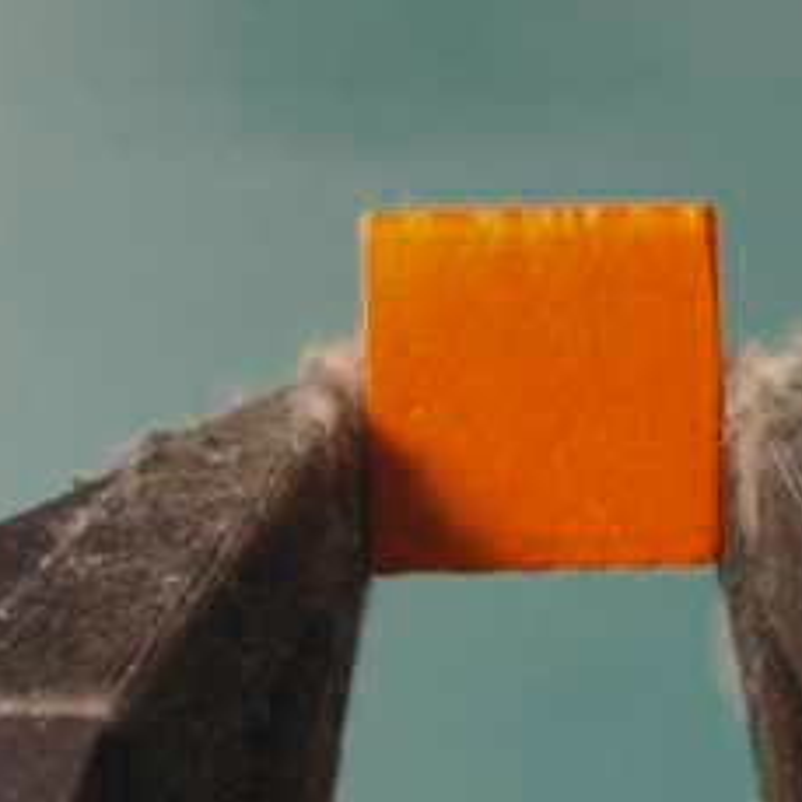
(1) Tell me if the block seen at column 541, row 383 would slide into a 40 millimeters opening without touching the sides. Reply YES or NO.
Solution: YES
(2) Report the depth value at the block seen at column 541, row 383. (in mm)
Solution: 155
